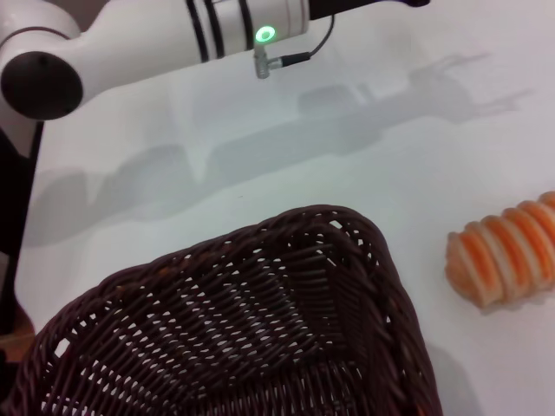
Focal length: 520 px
[INFO] camera depth of the spot at pixel (497, 250): 35.8 cm
[INFO] shallower of the spot at pixel (289, 360) and the spot at pixel (55, 222): the spot at pixel (289, 360)
[INFO] Euclidean the spot at pixel (148, 141)–the spot at pixel (218, 322): 31.4 cm
[INFO] est. distance the spot at pixel (55, 222) to the spot at pixel (497, 250): 45.2 cm
[INFO] spatial distance the spot at pixel (19, 137) to the spot at pixel (289, 360): 46.4 cm
[INFO] estimated depth of the spot at pixel (148, 141): 61.9 cm
[INFO] range to the spot at pixel (218, 322): 37.3 cm
[INFO] depth reading for the spot at pixel (185, 61): 39.2 cm
